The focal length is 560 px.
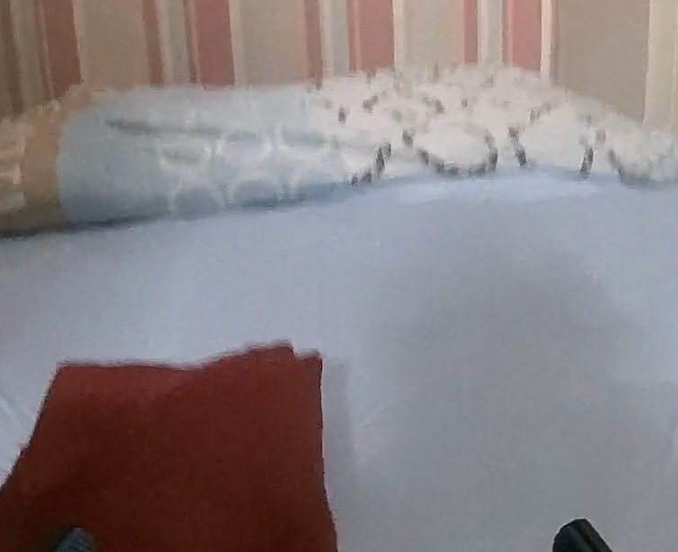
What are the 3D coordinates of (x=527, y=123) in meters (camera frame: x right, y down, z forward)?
(0.366, -0.308, 1.027)

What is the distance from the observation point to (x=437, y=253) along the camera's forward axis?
710mm

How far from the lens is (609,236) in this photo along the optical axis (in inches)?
29.87

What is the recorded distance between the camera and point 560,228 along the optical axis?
0.783 m

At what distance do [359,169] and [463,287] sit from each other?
0.362 m

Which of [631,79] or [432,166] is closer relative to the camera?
[432,166]

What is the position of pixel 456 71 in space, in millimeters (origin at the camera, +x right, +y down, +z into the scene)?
(349, -619, 1564)

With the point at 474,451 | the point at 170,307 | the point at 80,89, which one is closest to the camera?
the point at 474,451

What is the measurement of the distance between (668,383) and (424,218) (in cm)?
44.9

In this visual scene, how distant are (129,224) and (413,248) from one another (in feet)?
1.548

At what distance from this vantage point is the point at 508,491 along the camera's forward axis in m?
0.343

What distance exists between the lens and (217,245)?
30.21 inches

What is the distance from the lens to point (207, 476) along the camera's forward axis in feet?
0.913

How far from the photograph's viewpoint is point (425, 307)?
58.1 cm

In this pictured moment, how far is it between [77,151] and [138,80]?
3.111 ft

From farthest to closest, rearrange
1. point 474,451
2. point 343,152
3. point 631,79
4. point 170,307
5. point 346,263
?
point 631,79, point 343,152, point 346,263, point 170,307, point 474,451

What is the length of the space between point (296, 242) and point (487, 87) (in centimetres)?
72.4

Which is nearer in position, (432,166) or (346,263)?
(346,263)

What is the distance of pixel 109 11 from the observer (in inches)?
63.23

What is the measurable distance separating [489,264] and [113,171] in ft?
2.039

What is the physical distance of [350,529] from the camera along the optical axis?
319 mm

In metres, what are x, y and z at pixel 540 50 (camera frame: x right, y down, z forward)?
(0.697, -0.812, 1.760)

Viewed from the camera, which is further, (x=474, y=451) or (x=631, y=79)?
(x=631, y=79)
